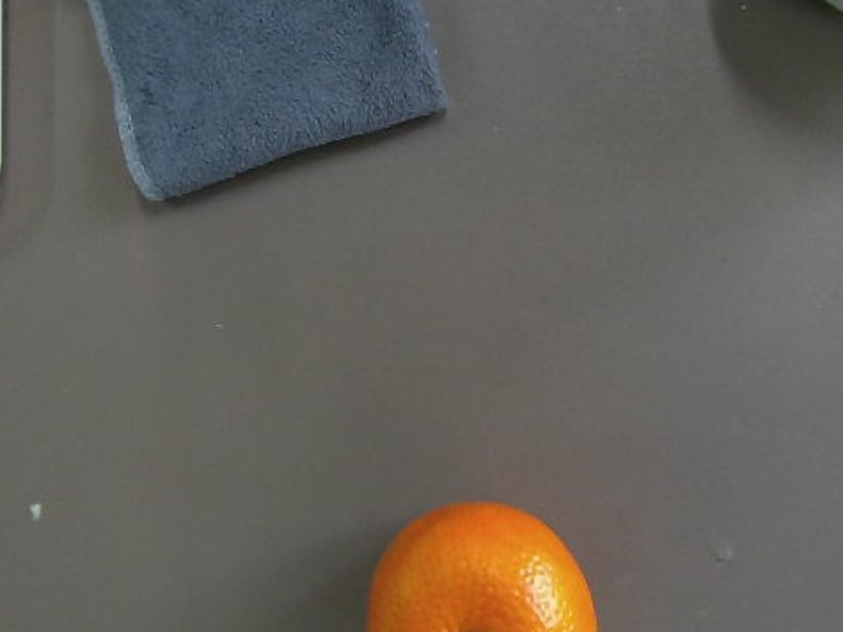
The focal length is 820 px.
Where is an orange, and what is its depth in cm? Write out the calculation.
Pixel: (480, 604)
Edge pixels: (370, 602), (591, 602)
Size in the image = 591 - 370 = 221 px
Real size ≈ 6.7 cm
Depth = focal length × real size / size in the image = 820 × 6.7 / 221 = 24.9 cm
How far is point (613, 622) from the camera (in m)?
0.28
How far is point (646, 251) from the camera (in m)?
0.30
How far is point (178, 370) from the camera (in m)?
0.31
